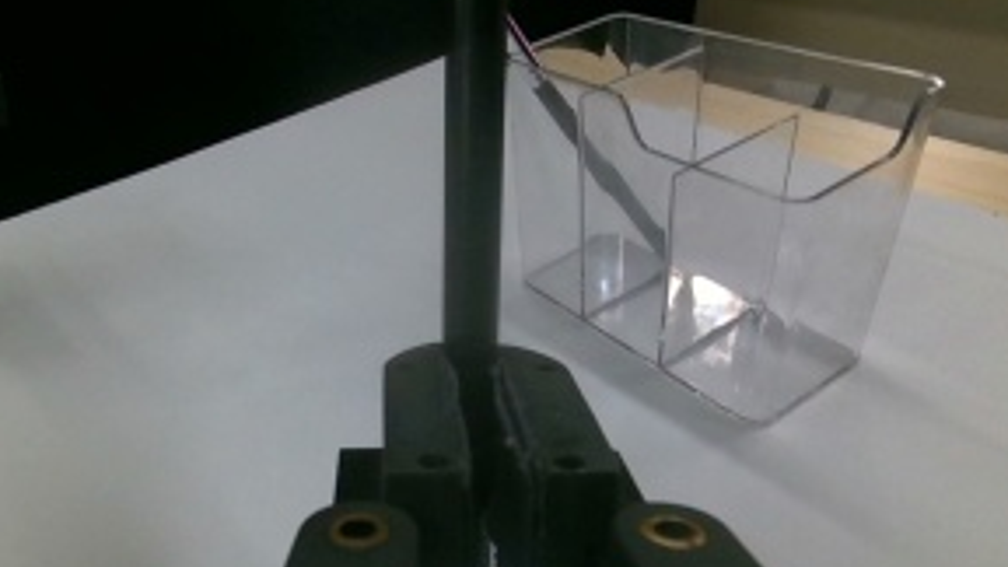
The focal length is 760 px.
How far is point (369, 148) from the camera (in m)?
0.48
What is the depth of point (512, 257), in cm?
35.9
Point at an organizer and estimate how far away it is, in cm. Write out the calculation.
Pixel: (656, 232)
Endpoints: (665, 371), (732, 35)
Apparent size = √((732 − 665)² + (371 − 35)²) = 343 px
True size ≈ 11.9 cm
Depth = focal length × true size ÷ apparent size = 760 × 11.9 ÷ 343 = 26.4 cm
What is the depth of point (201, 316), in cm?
36.0
